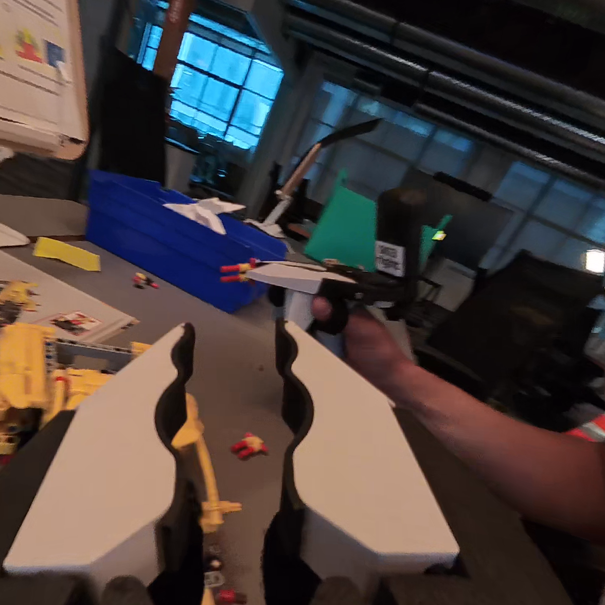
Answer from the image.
the blue bin at (175, 244) distance from viewpoint = 60 cm
the car at (25, 383) range from camera = 20 cm
d(the car at (25, 383), the blue bin at (175, 244)) = 42 cm
the spot at (493, 562) depth from viewpoint = 6 cm
3D dist the spot at (111, 457) to the spot at (493, 562) = 7 cm
